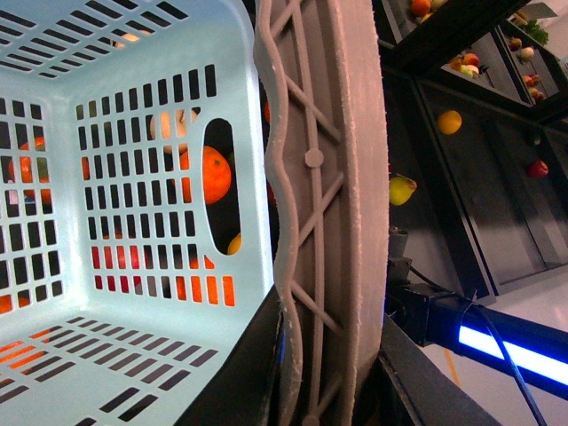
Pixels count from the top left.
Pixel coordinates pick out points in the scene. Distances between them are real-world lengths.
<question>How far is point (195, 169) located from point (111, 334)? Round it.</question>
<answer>15 centimetres</answer>
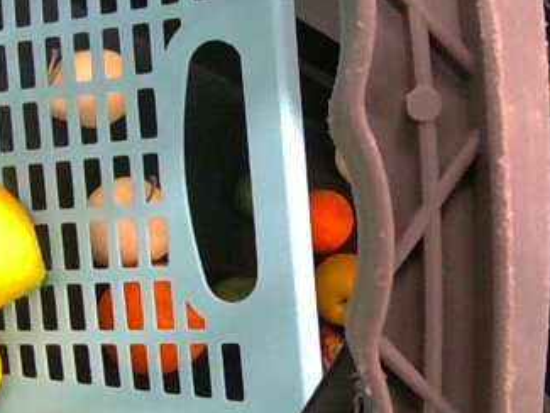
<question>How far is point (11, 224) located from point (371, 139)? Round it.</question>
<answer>26 centimetres</answer>
